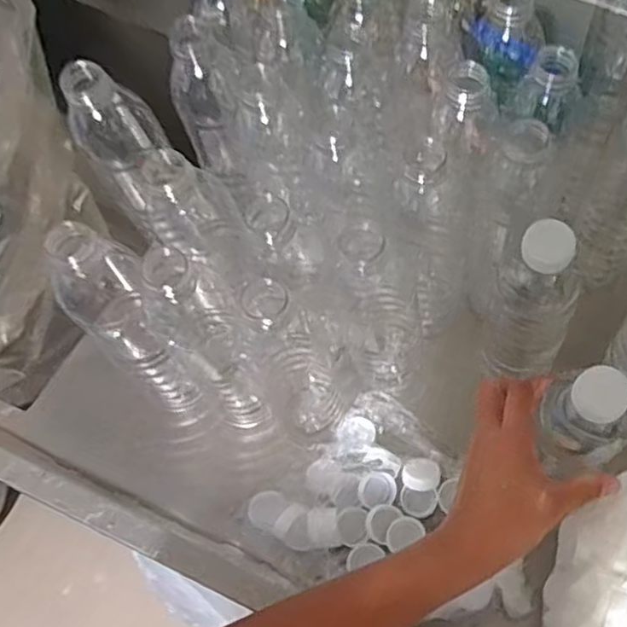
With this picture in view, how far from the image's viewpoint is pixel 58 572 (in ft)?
5.289

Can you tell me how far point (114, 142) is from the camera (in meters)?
0.532

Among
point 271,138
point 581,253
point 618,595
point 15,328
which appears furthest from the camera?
point 15,328

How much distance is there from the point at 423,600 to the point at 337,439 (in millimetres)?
180

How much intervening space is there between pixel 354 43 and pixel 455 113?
85 mm

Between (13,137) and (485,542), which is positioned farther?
(13,137)

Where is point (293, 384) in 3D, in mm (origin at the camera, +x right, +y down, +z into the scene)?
(-15, 63, 565)

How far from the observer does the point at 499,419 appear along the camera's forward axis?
16.22 inches

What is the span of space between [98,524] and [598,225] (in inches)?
19.29

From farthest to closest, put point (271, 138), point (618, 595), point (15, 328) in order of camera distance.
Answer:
1. point (15, 328)
2. point (271, 138)
3. point (618, 595)

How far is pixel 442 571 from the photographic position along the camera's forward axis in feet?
1.267

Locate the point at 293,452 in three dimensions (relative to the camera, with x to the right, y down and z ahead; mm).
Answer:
(-15, 121, 557)

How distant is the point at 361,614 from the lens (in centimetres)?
37.9

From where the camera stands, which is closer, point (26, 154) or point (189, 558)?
point (189, 558)

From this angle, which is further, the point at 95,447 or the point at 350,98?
the point at 95,447

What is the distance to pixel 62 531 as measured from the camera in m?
1.591

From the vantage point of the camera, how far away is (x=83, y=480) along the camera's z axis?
0.569 metres

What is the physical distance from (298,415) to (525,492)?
227mm

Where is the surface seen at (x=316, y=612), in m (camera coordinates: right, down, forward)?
(0.001, 0.182, 0.376)

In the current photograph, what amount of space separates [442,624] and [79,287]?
1.162 feet

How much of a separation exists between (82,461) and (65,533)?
1156 mm

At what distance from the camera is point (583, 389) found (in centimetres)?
33.9

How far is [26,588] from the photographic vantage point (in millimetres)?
1590
